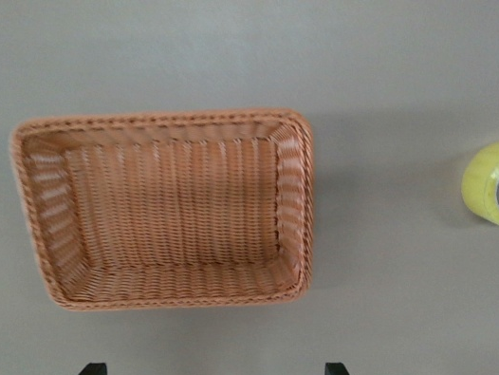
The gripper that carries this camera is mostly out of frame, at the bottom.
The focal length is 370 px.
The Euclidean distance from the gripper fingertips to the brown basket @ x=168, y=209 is 356 mm.
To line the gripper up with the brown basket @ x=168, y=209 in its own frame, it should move 87 mm to the left and 63 mm up.
